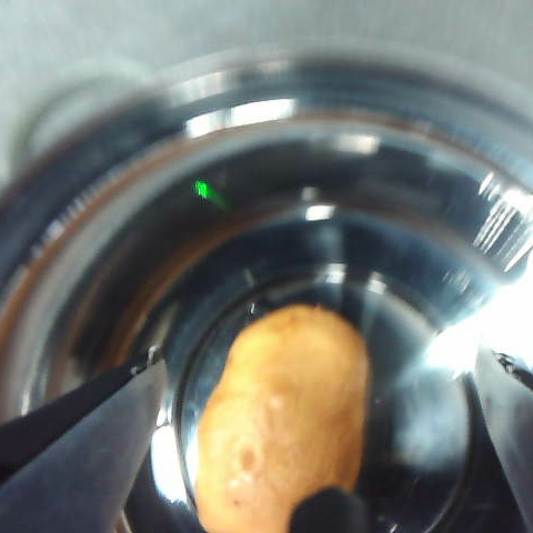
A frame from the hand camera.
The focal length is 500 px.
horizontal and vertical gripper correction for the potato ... left 1.2 centimeters; down 3.0 centimeters
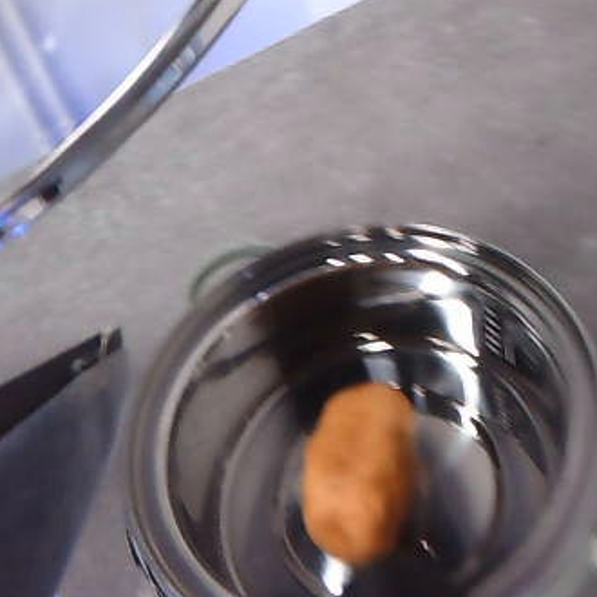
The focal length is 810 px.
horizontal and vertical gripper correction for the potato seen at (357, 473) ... left 1.3 centimeters; down 20.6 centimeters
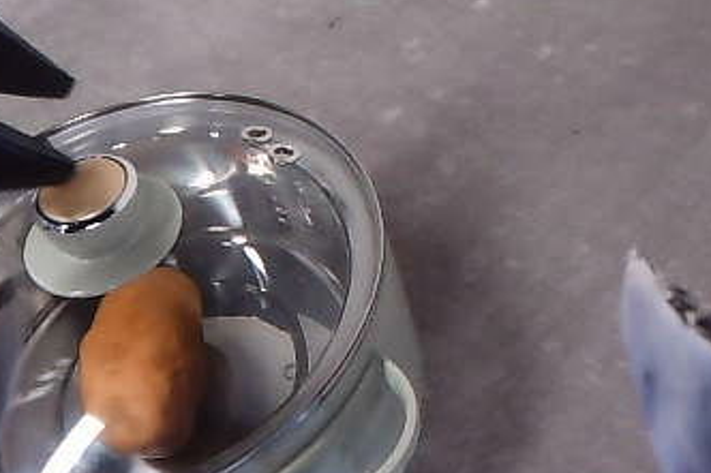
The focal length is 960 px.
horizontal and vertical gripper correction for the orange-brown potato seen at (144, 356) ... left 8.4 centimeters; down 19.2 centimeters
